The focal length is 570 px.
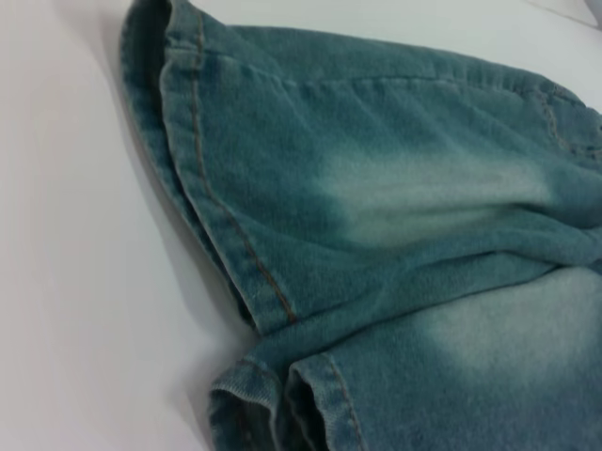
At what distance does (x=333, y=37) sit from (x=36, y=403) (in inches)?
10.74

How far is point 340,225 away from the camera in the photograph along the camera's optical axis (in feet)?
0.94

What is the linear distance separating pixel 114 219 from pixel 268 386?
0.282ft

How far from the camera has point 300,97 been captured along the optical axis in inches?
12.66

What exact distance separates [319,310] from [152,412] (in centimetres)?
7.5

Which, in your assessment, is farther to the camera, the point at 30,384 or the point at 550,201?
the point at 550,201

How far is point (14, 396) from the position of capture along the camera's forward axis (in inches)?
6.73

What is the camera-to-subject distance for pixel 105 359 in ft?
0.63

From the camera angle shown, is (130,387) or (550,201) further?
(550,201)

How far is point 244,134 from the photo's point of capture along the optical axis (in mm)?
278

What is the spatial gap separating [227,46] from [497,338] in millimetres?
201

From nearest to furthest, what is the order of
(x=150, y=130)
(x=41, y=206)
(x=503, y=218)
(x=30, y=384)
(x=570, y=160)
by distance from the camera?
(x=30, y=384) → (x=41, y=206) → (x=150, y=130) → (x=503, y=218) → (x=570, y=160)

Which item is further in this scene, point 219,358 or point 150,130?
point 150,130

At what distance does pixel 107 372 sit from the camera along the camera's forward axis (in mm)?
190

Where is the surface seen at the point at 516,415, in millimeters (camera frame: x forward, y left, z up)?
(280, -107, -91)

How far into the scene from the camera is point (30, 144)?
216 mm

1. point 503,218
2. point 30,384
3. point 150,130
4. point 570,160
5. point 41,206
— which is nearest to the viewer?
point 30,384

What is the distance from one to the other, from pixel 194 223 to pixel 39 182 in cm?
5.9

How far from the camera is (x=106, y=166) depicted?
0.753ft

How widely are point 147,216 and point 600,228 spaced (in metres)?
0.32

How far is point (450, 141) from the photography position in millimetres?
377

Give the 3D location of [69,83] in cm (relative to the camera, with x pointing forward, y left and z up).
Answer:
(23.9, 9.3, 6.0)

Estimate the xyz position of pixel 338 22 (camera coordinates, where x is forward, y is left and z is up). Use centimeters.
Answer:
(39.4, -3.0, 14.2)
